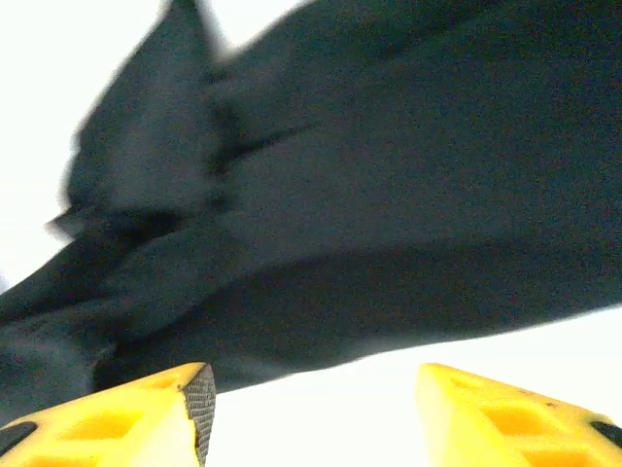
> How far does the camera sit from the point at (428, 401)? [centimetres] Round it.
8 cm
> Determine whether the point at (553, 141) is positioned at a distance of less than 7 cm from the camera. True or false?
false
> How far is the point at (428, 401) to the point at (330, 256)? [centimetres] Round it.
15 cm
